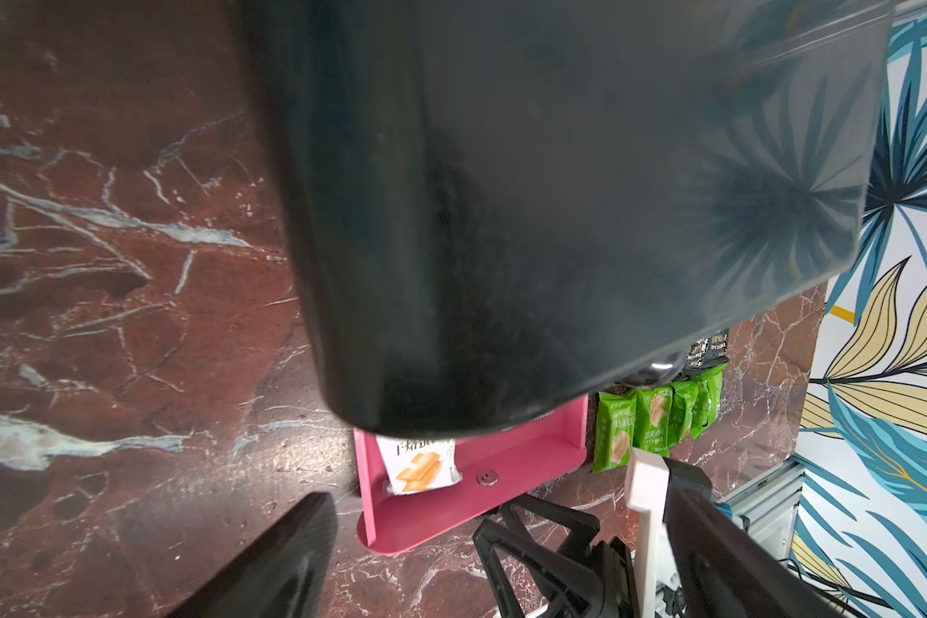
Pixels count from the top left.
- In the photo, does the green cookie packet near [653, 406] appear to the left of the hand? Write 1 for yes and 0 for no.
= 0
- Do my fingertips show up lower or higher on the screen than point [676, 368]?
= lower
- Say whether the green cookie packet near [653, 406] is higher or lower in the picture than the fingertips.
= higher
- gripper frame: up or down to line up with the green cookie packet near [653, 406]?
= down
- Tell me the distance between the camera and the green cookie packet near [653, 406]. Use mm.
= 366
